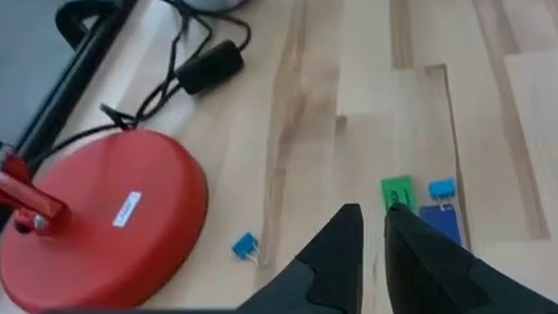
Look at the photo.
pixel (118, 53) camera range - 48.1 cm
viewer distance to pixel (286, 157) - 32.0 cm
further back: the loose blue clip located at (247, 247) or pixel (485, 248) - The loose blue clip located at (247, 247)
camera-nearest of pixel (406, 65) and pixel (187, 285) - Pixel (187, 285)
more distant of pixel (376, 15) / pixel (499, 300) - Pixel (376, 15)
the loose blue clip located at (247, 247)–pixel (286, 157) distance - 7.6 cm
